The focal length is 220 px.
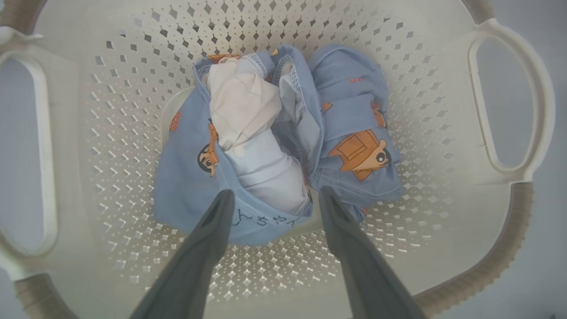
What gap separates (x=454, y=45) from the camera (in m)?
0.170

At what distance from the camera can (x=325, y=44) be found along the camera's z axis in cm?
20.9

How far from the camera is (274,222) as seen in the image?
158 mm

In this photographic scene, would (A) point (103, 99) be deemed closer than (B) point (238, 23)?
Yes

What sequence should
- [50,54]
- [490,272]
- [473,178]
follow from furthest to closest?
[473,178], [490,272], [50,54]

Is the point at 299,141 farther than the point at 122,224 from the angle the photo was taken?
Yes

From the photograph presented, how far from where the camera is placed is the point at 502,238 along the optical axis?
14.0 centimetres

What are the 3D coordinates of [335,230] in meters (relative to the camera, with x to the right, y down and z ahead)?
(0.020, 0.022, 0.082)

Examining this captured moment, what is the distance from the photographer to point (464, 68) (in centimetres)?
16.8

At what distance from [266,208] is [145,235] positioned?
3.54 inches

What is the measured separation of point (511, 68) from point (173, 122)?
266 mm

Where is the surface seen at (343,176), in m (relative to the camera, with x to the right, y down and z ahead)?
(0.053, 0.004, 0.195)

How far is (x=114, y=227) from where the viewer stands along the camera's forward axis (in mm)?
132

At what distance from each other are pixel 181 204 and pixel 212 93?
94mm

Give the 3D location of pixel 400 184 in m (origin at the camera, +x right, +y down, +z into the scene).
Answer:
(0.109, 0.012, 0.201)

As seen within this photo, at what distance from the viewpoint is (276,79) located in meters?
0.178

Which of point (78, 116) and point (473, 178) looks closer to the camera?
point (78, 116)

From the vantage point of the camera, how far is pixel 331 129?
0.605 ft

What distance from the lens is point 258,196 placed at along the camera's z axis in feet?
0.506

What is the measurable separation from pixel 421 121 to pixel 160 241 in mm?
258

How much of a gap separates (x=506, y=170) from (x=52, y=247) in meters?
0.275

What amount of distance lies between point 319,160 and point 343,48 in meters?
0.102

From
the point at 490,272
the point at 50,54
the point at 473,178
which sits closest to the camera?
the point at 50,54
